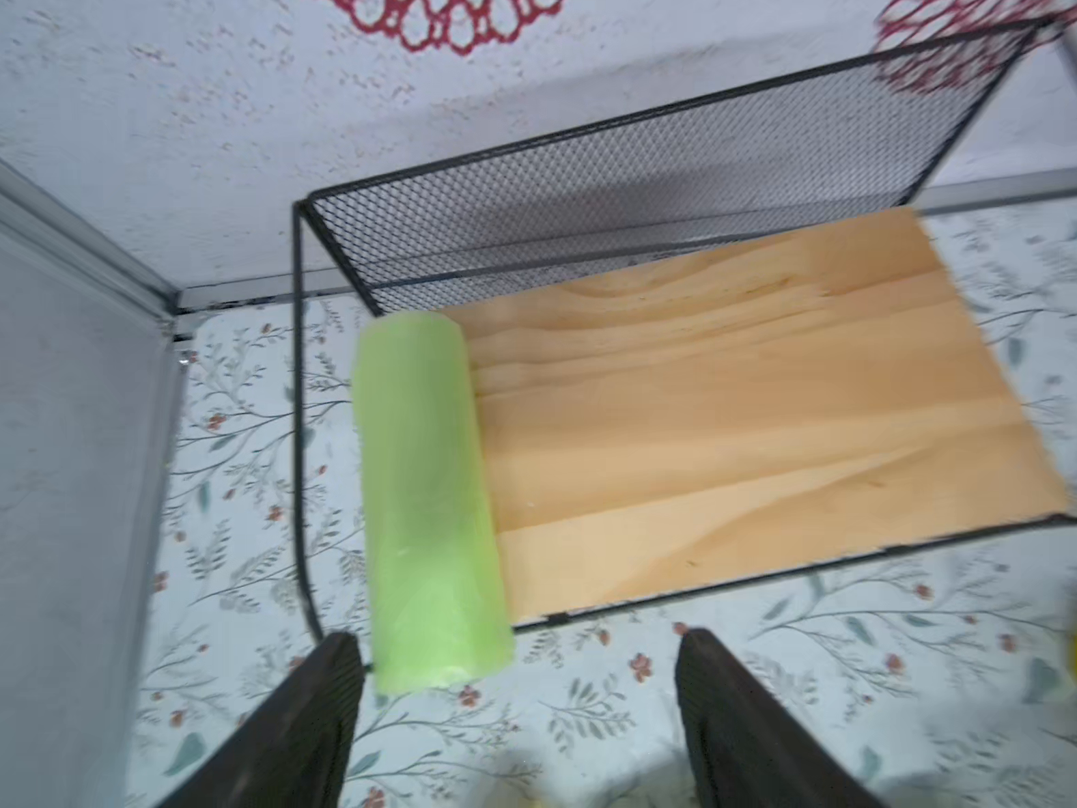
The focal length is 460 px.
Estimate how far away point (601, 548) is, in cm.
19.5
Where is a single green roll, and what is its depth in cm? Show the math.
Pixel: (424, 500)
Edge pixels: (390, 316), (449, 686)
Apparent size = sqrt((449 - 390)**2 + (686 - 316)**2) = 375 px
True size ~ 13.4 cm
Distance = focal length * true size / apparent size = 460 * 13.4 / 375 = 16.4 cm
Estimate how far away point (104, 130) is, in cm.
32.4
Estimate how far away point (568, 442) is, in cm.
21.0
